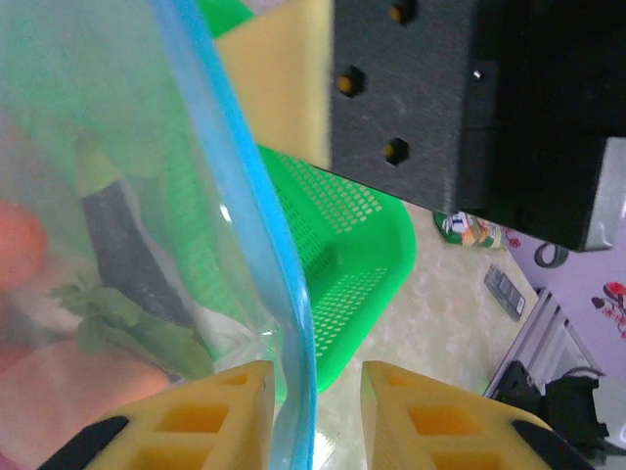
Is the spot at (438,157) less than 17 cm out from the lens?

yes

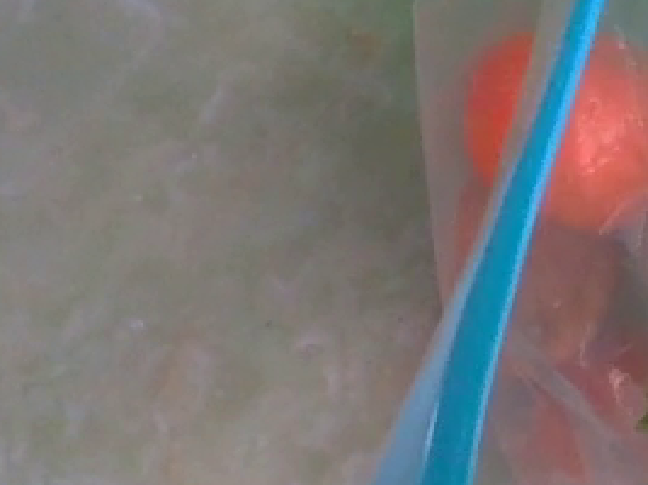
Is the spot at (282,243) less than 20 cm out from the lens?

no

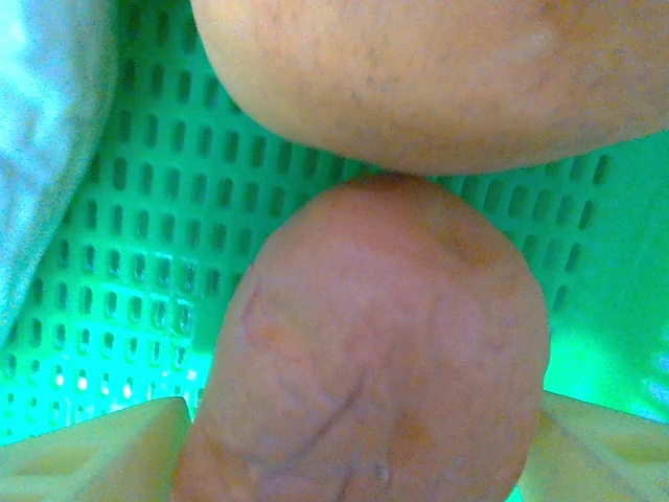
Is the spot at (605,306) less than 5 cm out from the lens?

no

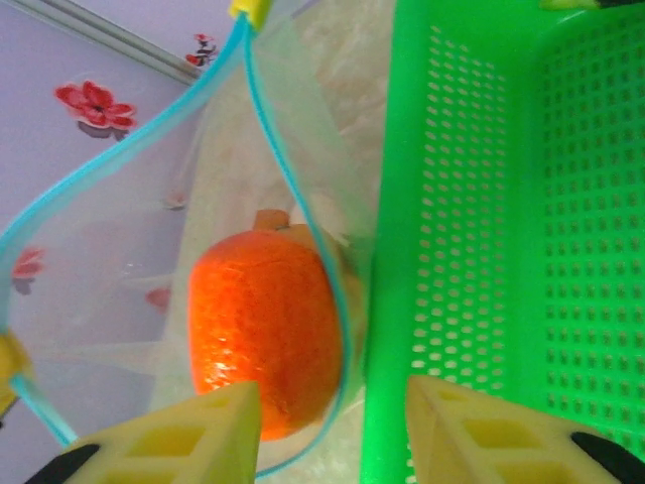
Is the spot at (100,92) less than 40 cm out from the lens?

no

